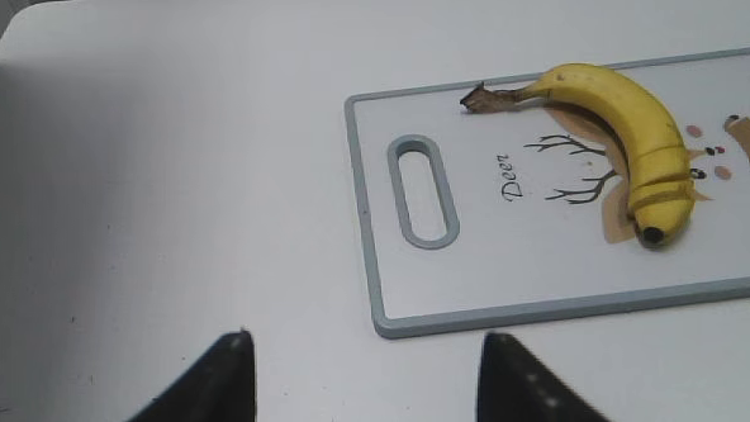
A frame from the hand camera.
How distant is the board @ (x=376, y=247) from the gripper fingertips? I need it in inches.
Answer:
12.0 inches
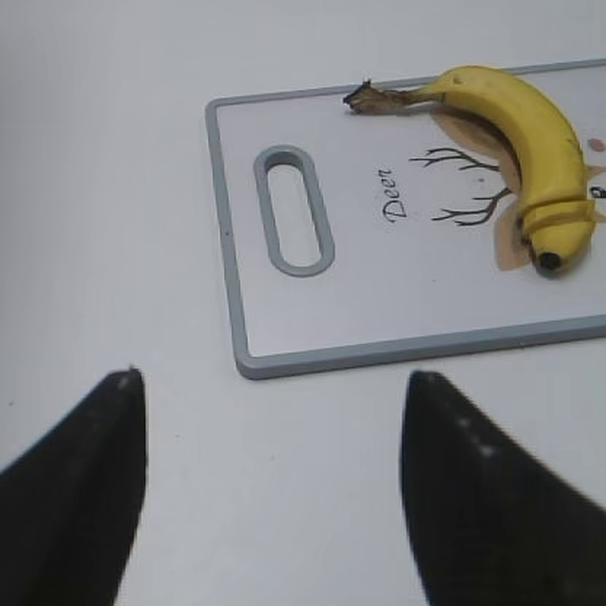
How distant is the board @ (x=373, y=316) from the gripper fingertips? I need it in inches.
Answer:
11.3 inches
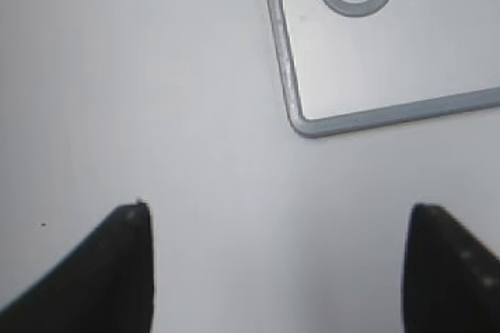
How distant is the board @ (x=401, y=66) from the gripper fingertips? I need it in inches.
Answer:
9.6 inches
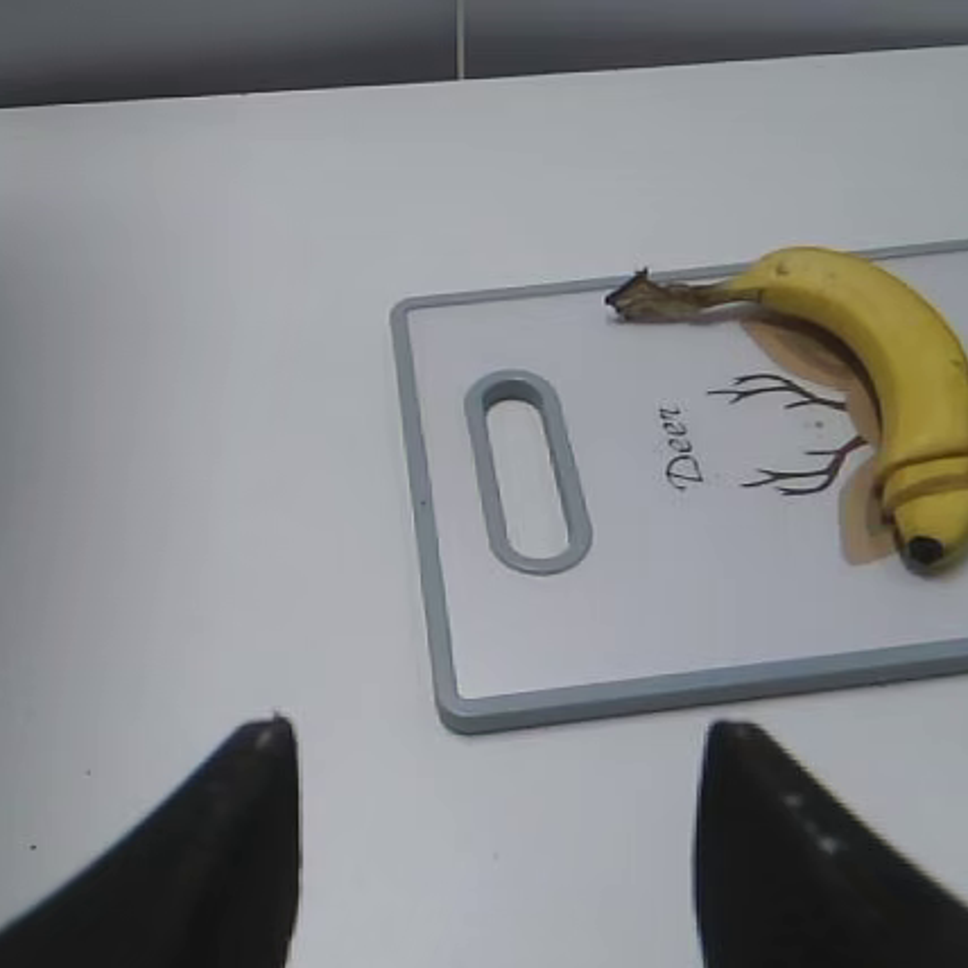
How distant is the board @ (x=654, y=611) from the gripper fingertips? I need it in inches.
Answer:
11.6 inches
